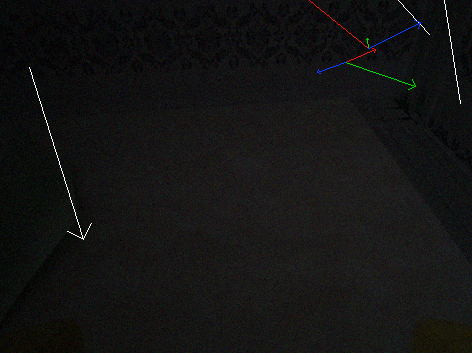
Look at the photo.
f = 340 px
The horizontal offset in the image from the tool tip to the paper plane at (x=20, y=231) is 16.8 cm to the left.
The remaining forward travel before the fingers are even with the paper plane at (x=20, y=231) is 14.7 cm.
